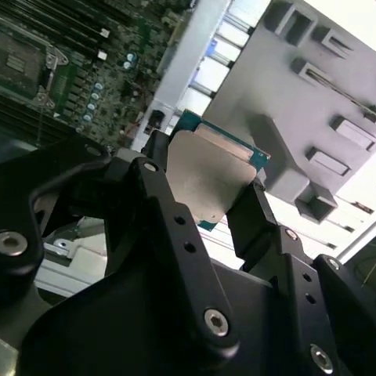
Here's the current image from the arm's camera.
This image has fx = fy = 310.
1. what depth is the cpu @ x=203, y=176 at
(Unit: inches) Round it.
6
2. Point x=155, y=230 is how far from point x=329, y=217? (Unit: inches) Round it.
17
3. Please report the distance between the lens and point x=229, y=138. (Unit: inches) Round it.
5
